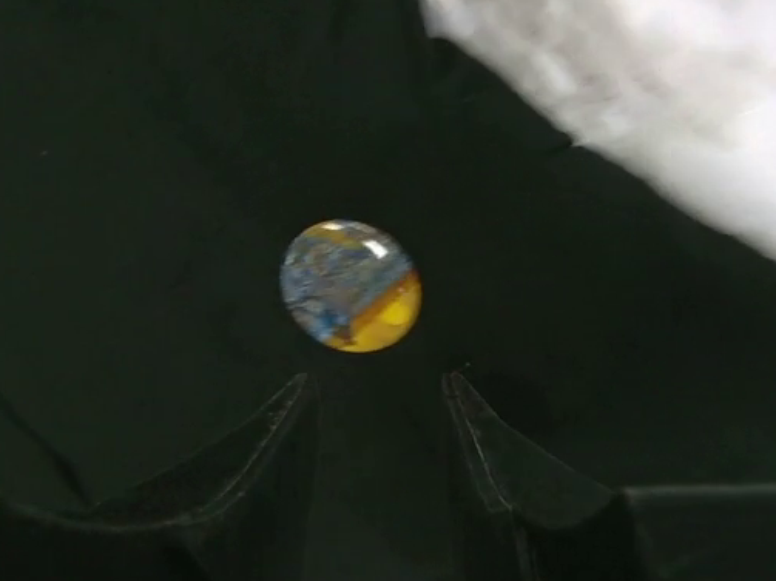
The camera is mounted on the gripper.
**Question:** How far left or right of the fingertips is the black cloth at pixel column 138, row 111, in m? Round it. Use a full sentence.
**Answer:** The lateral offset of the black cloth at pixel column 138, row 111 from the gripper fingertips is 0.07 metres left.

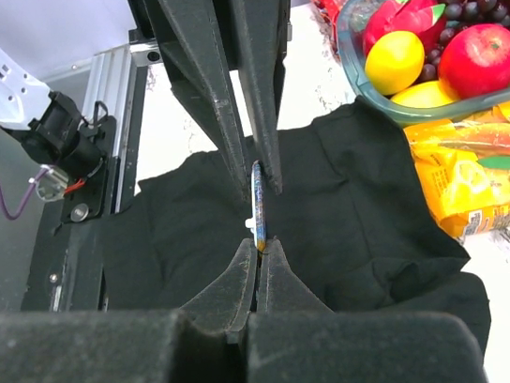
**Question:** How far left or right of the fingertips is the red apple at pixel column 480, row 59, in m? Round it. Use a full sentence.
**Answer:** The lateral offset of the red apple at pixel column 480, row 59 from the gripper fingertips is 0.22 metres right.

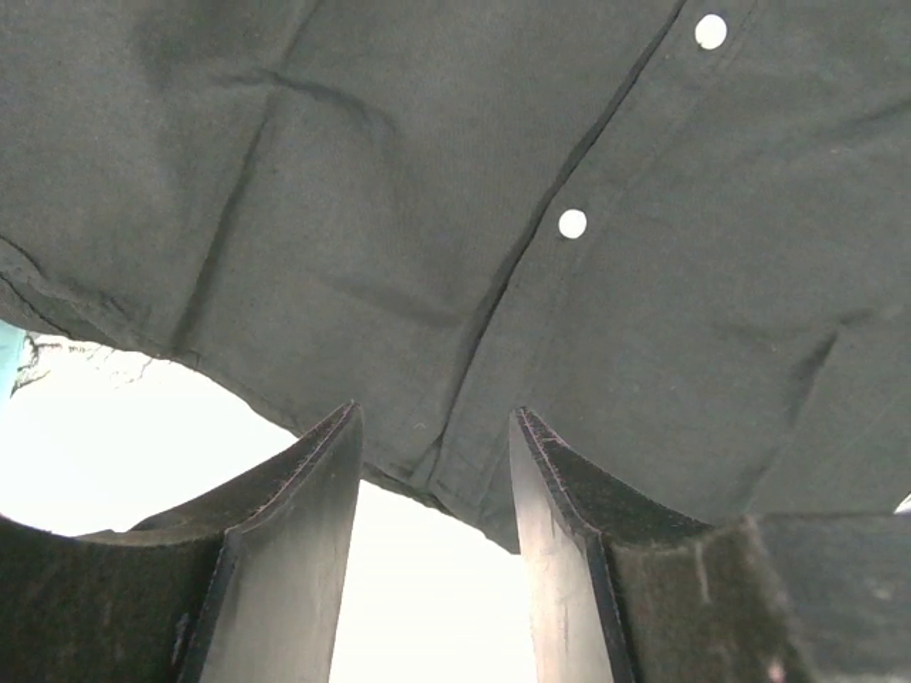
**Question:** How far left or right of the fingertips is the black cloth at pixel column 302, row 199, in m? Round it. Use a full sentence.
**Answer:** The lateral offset of the black cloth at pixel column 302, row 199 from the gripper fingertips is 0.06 metres left.

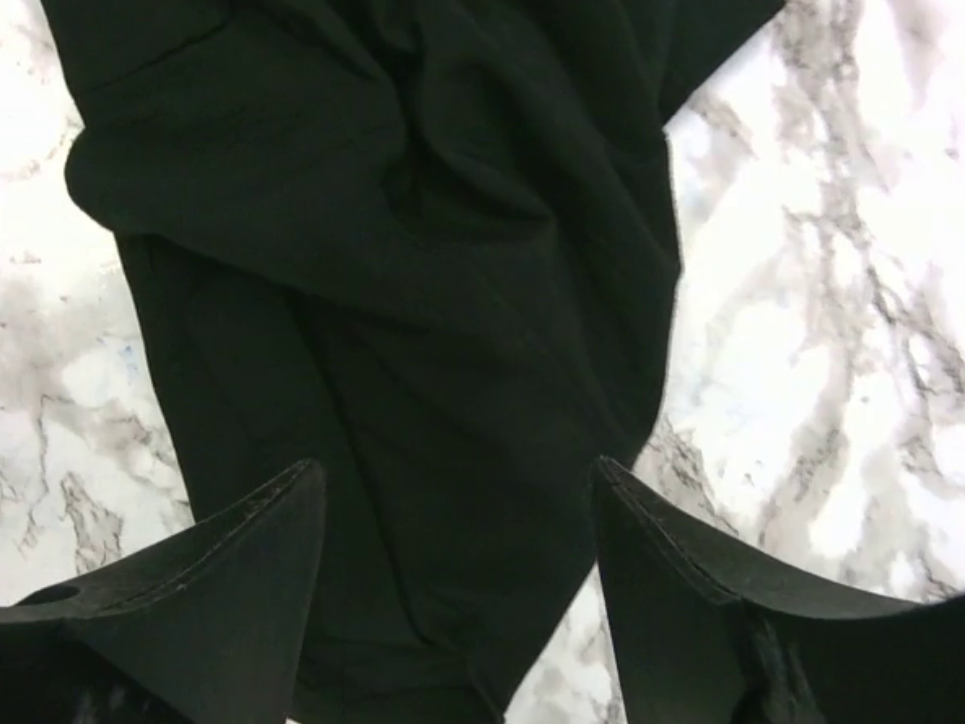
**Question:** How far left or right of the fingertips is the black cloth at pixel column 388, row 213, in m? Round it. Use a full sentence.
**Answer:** The lateral offset of the black cloth at pixel column 388, row 213 from the gripper fingertips is 0.02 metres left.

